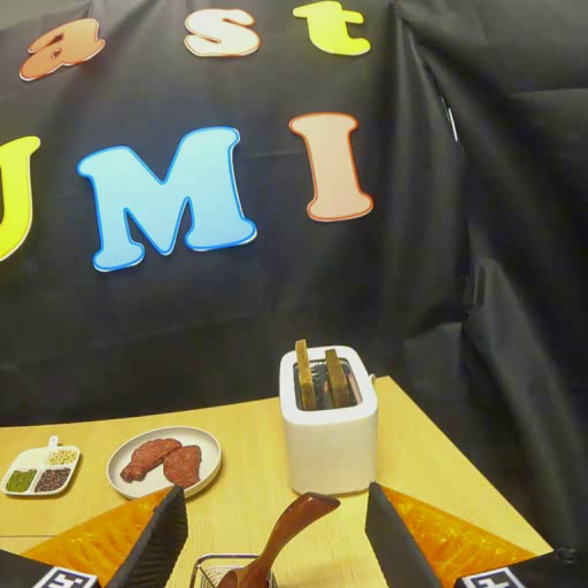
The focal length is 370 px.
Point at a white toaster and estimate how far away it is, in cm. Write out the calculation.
Pixel: (330, 417)
Edge pixels: (284, 420), (377, 420)
Size in the image = 377 − 284 = 93 px
Actual size ≈ 11.5 cm
Distance from the camera = focal length × actual size ÷ size in the image = 370 × 11.5 ÷ 93 = 45.8 cm
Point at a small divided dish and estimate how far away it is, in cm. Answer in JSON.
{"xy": [43, 472], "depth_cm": 56.2}
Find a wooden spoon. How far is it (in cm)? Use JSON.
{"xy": [265, 562], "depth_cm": 28.0}
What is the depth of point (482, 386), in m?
0.86
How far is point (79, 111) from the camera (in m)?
0.63
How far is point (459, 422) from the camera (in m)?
0.90
